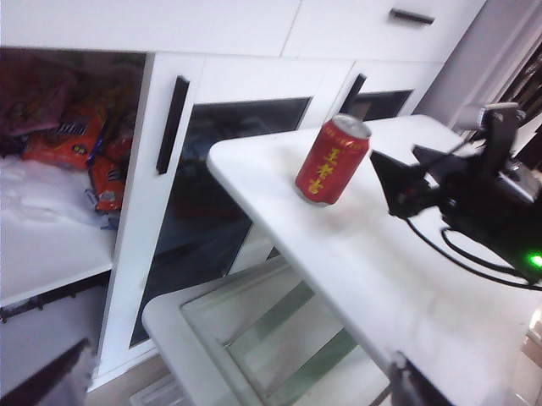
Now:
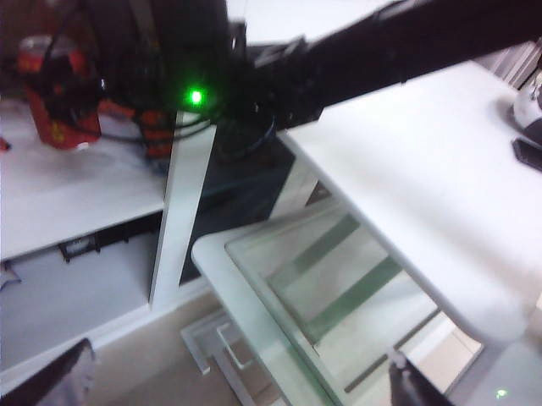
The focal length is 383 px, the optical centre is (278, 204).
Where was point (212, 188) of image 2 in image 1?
[168, 244]
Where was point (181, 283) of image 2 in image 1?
[132, 344]
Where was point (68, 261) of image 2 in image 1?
[4, 322]
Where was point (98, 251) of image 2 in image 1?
[41, 309]
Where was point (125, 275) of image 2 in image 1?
[69, 335]
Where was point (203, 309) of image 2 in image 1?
[155, 372]
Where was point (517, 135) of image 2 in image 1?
hidden
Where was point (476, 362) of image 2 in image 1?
out of view
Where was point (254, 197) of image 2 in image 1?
[214, 251]
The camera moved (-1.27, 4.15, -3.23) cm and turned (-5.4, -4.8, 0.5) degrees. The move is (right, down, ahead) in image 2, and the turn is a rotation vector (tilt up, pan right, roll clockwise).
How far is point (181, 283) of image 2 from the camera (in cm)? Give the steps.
Same point in image 1: (132, 344)
Lens distortion: small
Corrected for the turn = (132, 344) rotated by (5.4, 4.8, -0.5) degrees = (172, 302)
Parallax in y = 302 - 283 = 19 px
Pixels from centre = 302 - 204 = 98 px
Depth = (focal length * move down - pixels from centre * move ahead) / parallax = (383 * 4.15 - 98 * (-3.23)) / 19 = (1589.45 - (-316.54)) / 19 = 1905.99 / 19 = 100.3 cm
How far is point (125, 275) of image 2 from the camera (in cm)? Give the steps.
Same point in image 1: (69, 335)
Lens distortion: small
Corrected for the turn = (69, 335) rotated by (5.4, 4.8, -0.5) degrees = (115, 293)
Parallax in y = 293 - 275 = 18 px
Pixels from centre = 293 - 204 = 89 px
Depth = (focal length * move down - pixels from centre * move ahead) / parallax = (383 * 4.15 - 89 * (-3.23)) / 18 = (1589.45 - (-287.47)) / 18 = 1876.92 / 18 = 104.3 cm
